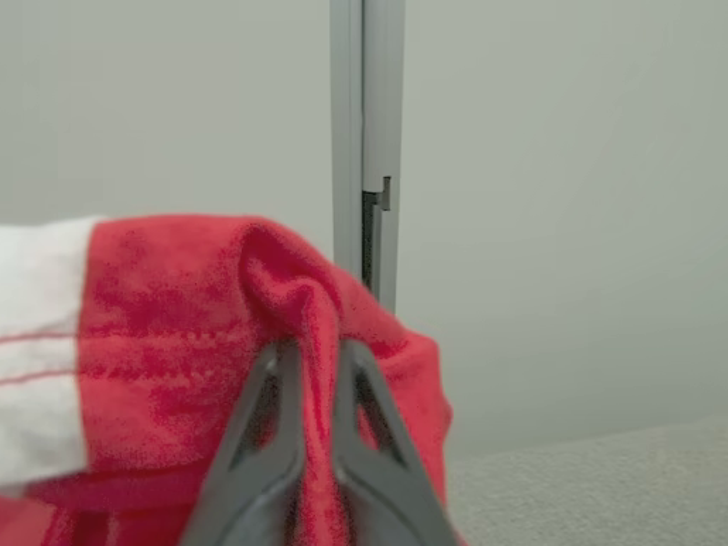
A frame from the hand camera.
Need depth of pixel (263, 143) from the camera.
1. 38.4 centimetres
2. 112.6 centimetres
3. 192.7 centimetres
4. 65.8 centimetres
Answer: 4. 65.8 centimetres
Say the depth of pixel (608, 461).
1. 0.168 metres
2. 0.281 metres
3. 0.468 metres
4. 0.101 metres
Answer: 3. 0.468 metres
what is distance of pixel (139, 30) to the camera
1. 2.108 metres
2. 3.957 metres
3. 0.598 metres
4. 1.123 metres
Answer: 3. 0.598 metres
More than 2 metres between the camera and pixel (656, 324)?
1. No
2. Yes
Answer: 1. No
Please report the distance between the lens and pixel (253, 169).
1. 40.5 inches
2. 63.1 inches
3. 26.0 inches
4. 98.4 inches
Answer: 3. 26.0 inches
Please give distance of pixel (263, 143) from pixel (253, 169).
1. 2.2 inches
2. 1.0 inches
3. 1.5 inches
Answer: 2. 1.0 inches
